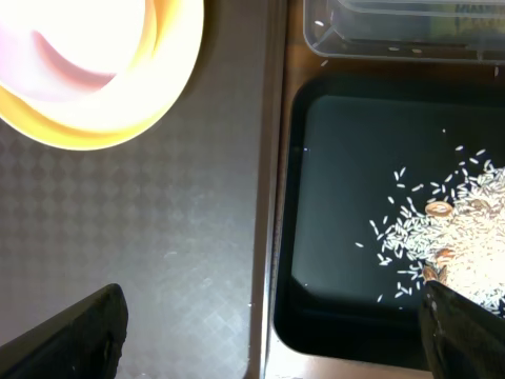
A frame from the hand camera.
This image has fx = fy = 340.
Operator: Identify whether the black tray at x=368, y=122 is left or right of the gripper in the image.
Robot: Right
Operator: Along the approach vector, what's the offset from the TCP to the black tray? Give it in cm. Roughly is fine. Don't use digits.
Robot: Seventeen centimetres
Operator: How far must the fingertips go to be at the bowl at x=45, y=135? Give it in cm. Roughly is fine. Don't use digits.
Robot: Twenty-four centimetres
